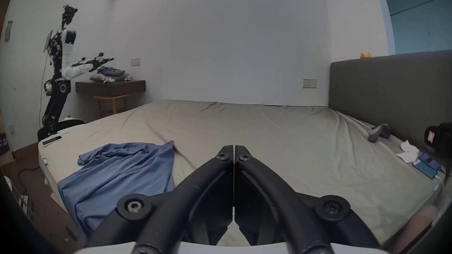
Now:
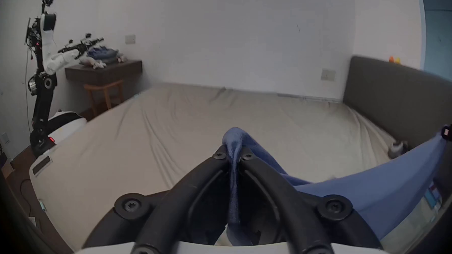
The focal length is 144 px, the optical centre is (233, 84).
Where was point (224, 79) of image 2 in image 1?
[215, 94]
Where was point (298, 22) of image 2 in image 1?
[276, 40]
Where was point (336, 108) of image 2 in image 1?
[319, 111]
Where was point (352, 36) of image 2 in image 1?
[328, 45]
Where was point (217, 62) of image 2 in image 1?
[209, 80]
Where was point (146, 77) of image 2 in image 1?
[149, 94]
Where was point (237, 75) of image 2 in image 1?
[226, 90]
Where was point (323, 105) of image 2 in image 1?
[306, 110]
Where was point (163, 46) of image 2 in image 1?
[163, 68]
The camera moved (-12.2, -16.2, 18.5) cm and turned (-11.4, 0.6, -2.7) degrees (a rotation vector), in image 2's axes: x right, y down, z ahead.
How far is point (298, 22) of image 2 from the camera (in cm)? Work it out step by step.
Same point in image 1: (276, 40)
Lens distortion: too large to triangulate
Estimated depth ~ 117.2 cm
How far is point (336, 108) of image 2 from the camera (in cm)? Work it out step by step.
Same point in image 1: (319, 111)
Lens distortion: too large to triangulate
Estimated depth ~ 107.4 cm
